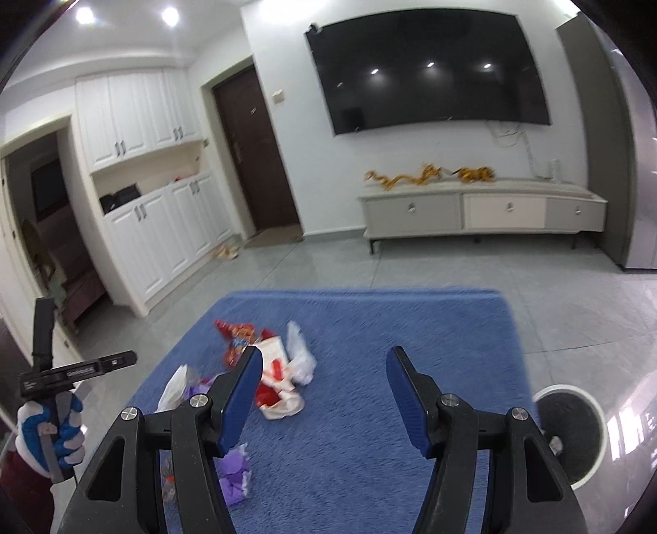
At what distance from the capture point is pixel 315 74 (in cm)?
130.4

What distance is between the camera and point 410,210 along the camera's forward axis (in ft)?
4.633

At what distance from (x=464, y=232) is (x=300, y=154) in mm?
1275

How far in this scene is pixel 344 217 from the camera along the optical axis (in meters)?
1.891

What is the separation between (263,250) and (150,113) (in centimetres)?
187.1

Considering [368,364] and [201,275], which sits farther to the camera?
[201,275]

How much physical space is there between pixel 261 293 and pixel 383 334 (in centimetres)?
30.3

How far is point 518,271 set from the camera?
1.106 metres

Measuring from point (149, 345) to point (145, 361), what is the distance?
169 millimetres

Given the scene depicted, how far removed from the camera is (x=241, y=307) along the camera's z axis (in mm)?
525

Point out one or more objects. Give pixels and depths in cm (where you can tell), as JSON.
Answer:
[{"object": "black liner", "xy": [575, 431]}, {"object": "rug", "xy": [411, 329], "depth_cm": 35.4}, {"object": "red bag", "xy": [238, 341], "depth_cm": 35.1}, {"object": "low TV cabinet", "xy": [481, 214], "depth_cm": 126.9}]

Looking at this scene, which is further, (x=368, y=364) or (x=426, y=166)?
(x=426, y=166)

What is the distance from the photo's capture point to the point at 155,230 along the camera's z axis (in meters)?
1.837

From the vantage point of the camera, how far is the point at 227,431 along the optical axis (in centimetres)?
6.9

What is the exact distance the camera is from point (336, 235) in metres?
1.994

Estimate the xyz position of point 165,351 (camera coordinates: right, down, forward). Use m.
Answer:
(-0.959, 0.398, 1.268)

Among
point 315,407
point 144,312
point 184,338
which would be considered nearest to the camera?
point 315,407

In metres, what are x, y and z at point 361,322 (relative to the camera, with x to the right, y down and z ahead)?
(0.059, 0.058, 0.396)
